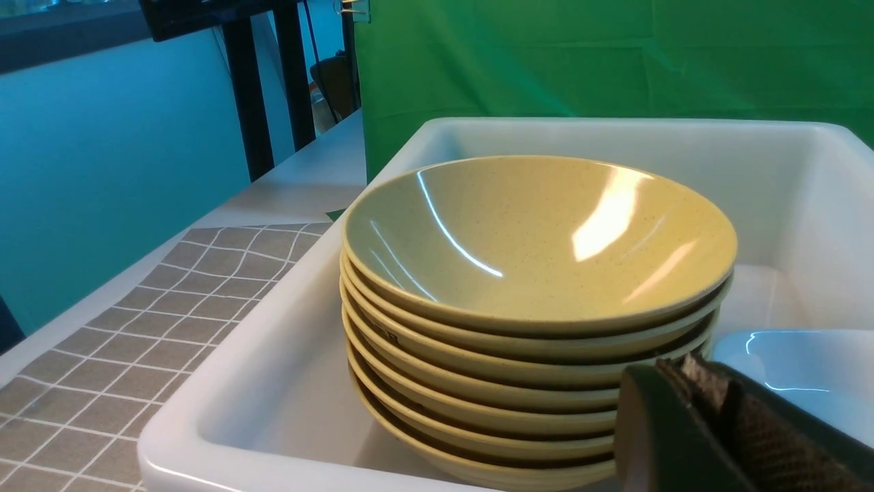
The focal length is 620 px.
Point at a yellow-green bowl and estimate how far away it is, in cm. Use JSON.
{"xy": [541, 247], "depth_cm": 44.8}
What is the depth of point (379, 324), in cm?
32.7
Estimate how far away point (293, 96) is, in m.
1.376
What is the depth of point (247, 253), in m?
0.757
